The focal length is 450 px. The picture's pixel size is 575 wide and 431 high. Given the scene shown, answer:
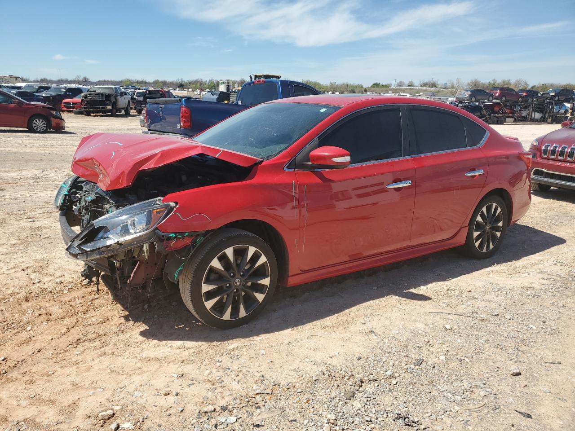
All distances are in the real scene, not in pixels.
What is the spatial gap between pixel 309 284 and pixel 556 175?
6.47m

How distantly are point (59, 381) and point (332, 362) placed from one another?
1805 millimetres

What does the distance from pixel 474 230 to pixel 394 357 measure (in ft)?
8.05

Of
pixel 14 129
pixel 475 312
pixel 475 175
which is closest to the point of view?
pixel 475 312

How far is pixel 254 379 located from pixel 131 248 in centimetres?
121

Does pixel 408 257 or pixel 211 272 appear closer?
pixel 211 272

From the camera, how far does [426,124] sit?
466 centimetres

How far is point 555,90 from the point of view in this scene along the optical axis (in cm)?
4575

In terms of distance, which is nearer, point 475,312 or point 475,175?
point 475,312

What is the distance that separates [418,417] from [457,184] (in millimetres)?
2748

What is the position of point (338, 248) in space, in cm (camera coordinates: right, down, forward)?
(45, 29, 399)

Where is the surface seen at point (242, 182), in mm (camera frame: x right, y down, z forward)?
(-346, -252, 3514)

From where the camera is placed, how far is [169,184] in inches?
159

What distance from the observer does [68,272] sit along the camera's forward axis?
459cm

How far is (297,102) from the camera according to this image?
15.1 ft

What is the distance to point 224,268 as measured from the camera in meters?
3.44

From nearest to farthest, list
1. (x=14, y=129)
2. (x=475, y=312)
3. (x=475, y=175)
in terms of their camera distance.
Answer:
1. (x=475, y=312)
2. (x=475, y=175)
3. (x=14, y=129)

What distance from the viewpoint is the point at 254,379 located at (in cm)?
298

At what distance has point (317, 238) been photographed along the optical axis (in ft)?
12.6

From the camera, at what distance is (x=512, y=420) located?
266 centimetres

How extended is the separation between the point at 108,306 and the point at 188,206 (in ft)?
4.66

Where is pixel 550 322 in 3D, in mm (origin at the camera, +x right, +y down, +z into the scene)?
(2257, 919, 3895)

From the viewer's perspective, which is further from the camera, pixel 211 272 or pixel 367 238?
pixel 367 238
